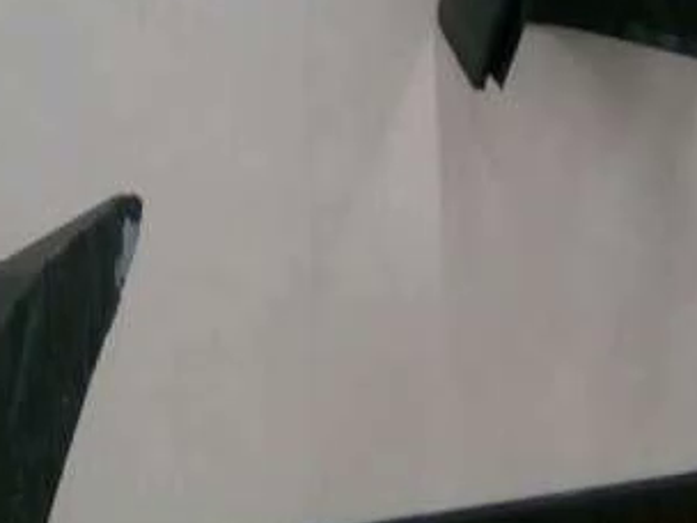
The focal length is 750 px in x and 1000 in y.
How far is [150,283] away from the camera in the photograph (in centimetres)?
57.0

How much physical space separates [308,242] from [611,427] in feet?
1.069

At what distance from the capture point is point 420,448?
66.5 centimetres

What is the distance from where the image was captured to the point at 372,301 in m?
0.605

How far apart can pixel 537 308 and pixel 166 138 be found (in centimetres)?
32.4

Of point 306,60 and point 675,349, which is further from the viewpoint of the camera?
point 675,349

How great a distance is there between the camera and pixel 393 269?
1.958 feet

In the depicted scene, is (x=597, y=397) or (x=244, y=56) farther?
(x=597, y=397)

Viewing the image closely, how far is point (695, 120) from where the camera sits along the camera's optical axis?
58.7cm

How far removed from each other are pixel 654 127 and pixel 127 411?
18.14 inches

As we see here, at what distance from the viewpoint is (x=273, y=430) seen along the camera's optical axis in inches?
25.05

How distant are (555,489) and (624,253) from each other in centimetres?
19.1

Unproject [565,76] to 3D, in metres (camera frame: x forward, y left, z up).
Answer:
(0.558, -0.167, 0.106)

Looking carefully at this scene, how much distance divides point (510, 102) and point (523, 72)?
0.064ft

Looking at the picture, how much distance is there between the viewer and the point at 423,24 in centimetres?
52.6

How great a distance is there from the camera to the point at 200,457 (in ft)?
2.087

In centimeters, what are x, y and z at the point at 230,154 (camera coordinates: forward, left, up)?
(54.0, 8.6, 5.9)

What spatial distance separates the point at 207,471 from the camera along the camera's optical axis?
64.2cm

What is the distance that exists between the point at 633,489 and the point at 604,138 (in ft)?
0.929

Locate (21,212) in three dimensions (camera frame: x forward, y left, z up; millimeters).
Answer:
(534, 234, 27)

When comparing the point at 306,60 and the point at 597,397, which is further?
the point at 597,397
